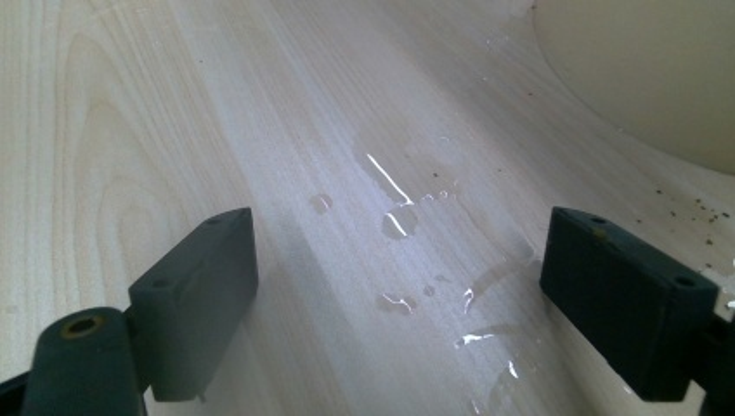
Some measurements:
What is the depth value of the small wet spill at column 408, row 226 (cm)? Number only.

11.2

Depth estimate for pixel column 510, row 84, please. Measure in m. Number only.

0.140

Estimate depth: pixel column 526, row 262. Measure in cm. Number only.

10.6

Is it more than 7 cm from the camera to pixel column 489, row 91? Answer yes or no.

Yes

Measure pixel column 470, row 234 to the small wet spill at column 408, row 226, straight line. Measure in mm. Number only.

18

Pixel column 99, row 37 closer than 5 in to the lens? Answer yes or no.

No

